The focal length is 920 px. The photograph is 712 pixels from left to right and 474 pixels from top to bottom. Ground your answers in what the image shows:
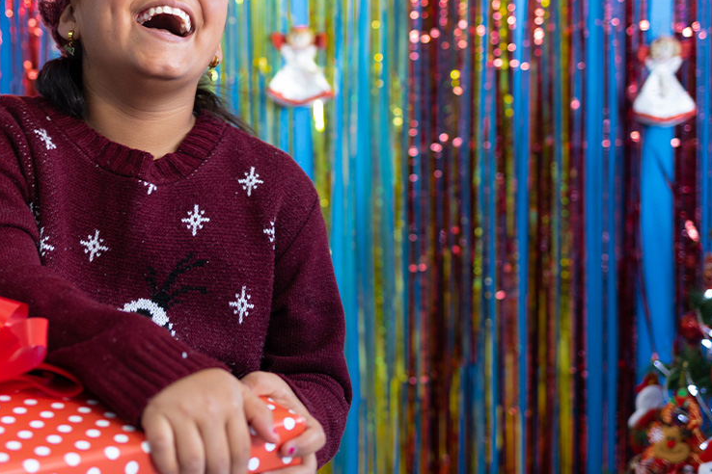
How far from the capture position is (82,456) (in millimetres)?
671

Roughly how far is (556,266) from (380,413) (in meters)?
0.64

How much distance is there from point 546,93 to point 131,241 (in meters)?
1.69

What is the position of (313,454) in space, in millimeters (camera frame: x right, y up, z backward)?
(-38, -190, -817)

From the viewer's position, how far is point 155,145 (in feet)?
3.94

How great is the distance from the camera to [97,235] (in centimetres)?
111

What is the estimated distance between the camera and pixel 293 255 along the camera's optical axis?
4.01 feet

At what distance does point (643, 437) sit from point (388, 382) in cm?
78

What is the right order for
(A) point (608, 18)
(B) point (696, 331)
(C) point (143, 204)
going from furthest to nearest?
(A) point (608, 18) > (B) point (696, 331) > (C) point (143, 204)

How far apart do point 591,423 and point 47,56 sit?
181cm

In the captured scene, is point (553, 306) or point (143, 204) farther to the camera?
point (553, 306)

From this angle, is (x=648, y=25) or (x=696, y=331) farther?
(x=648, y=25)

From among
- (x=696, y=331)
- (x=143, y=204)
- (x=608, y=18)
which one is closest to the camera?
(x=143, y=204)

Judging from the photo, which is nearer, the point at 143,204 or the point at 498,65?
the point at 143,204

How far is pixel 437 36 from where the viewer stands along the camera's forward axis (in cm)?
256

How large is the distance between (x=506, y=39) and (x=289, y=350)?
1.59 m

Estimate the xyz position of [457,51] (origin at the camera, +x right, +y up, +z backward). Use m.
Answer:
(0.28, 0.52, -2.56)

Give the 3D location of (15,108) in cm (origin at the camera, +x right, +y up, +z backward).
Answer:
(-44, 16, -115)

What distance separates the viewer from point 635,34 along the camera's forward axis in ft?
8.19

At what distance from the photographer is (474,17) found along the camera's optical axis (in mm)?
2555

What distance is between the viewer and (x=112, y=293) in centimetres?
110

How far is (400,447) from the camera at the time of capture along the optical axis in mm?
2667

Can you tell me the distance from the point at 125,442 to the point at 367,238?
6.43 ft
